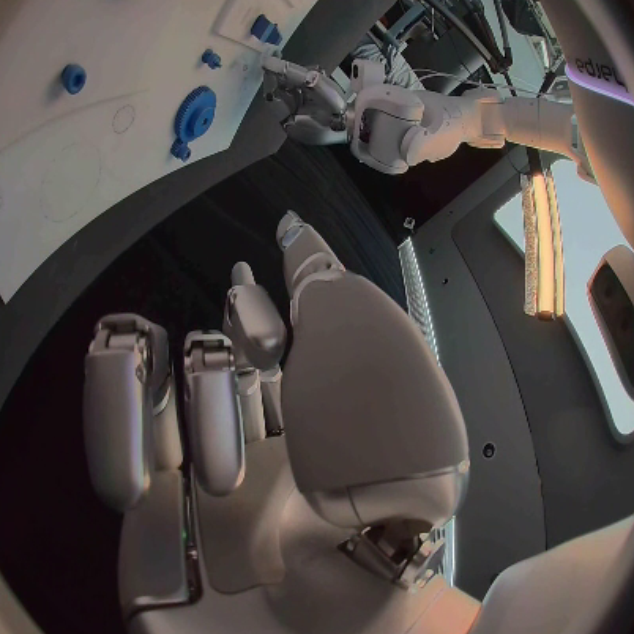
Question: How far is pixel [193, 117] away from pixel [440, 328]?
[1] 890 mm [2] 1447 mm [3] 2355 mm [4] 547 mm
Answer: [3] 2355 mm

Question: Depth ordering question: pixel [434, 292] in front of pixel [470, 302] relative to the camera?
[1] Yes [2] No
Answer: [2] No

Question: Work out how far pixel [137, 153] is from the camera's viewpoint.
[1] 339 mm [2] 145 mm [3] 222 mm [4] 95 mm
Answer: [2] 145 mm

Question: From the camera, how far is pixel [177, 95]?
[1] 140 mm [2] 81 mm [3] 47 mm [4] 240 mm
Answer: [1] 140 mm

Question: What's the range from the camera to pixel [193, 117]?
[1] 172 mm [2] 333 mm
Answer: [1] 172 mm

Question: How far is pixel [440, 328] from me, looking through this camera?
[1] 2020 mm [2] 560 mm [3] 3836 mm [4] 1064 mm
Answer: [1] 2020 mm

